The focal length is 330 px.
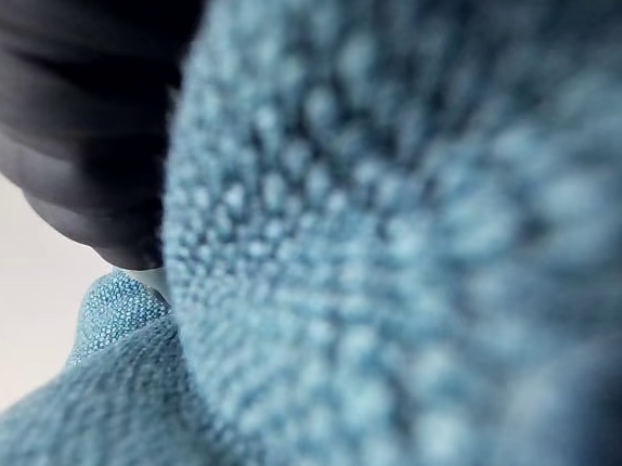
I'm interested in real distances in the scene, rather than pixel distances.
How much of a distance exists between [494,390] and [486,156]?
0.92 inches

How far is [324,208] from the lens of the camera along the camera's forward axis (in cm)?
4.1

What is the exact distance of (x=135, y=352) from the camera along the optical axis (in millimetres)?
49

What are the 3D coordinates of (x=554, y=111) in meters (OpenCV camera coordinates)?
(0.023, -0.012, 0.034)

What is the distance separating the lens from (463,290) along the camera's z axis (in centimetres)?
3.5

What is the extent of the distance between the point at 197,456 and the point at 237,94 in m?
0.039

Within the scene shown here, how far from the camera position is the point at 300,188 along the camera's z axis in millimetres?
42

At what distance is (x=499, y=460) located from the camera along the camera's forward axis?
31mm

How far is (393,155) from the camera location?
3.7 centimetres

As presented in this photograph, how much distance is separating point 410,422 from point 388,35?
0.039 m

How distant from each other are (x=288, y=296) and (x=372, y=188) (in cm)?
1.6

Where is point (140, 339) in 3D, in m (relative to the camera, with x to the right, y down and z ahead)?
(-0.029, 0.018, 0.053)

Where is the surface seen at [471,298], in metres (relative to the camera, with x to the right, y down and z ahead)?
(0.016, 0.007, 0.034)

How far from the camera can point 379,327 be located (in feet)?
0.116

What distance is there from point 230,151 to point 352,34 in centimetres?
1.8

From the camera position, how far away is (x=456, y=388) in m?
0.033

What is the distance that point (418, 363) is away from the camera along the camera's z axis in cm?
3.4

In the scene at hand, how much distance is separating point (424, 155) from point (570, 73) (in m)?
0.014
